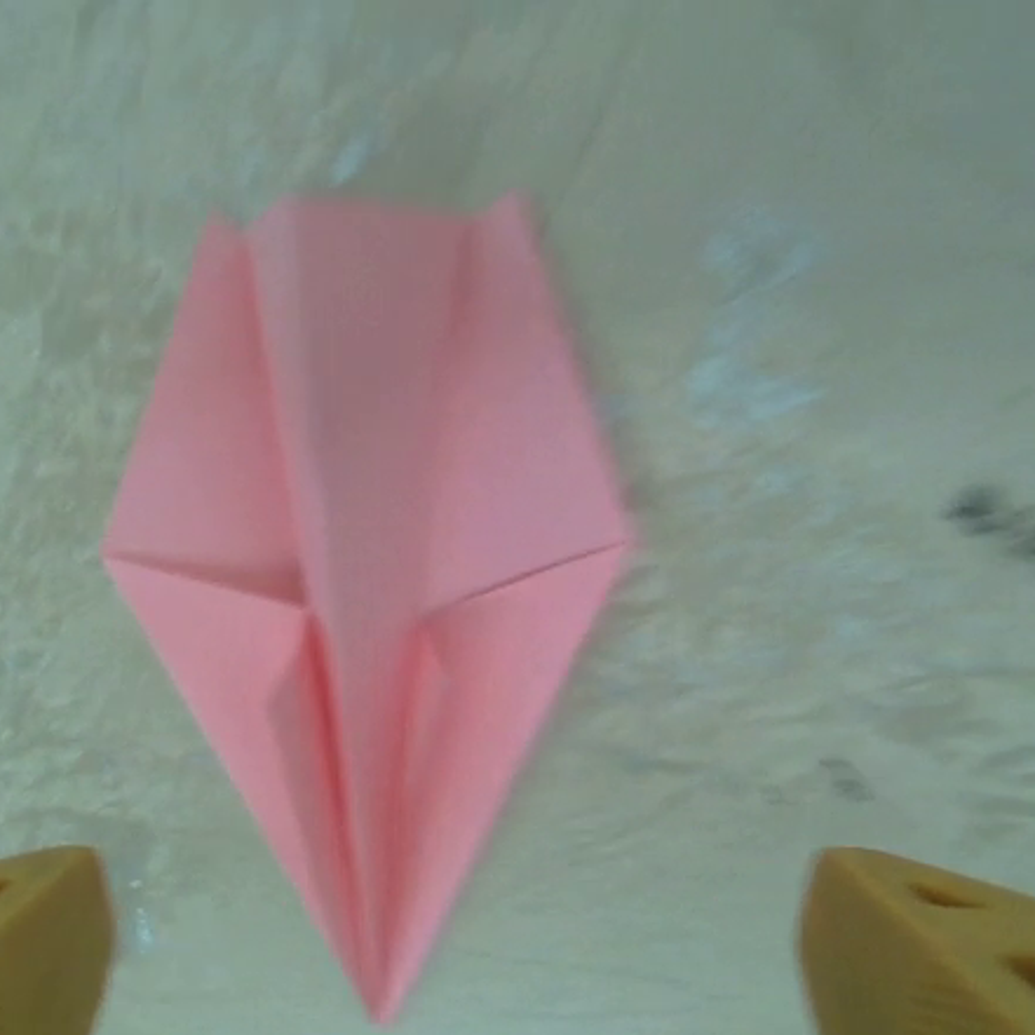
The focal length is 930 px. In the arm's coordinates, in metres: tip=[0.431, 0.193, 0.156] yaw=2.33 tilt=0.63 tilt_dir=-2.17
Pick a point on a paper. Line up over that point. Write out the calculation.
Paper: pixel (364, 550)
Where the gripper would land: (547, 774)
Error right in the image ≈ -0.042 m
Error up in the image ≈ 0.055 m
Image right, in the arm's axes = (cos(yaw), sin(yaw)) = (cos(2.33), sin(2.33)) = (-0.688, 0.725)
Image up, in the arm's axes = (-sin(yaw), cos(yaw)) = (-0.725, -0.688)
Move = error right × image right + error up × image up = -0.042 × (-0.688, 0.725) + 0.055 × (-0.725, -0.688) = (-0.011, -0.068) m
New position = tip + move = (0.431, 0.193) + (-0.011, -0.068) = (0.420, 0.125) m
Length of the move = √((-0.011)² + (-0.068)²) = 0.069 m
Lined up already (within 0.02 m)? 0.069 ≥ 0.02, so no
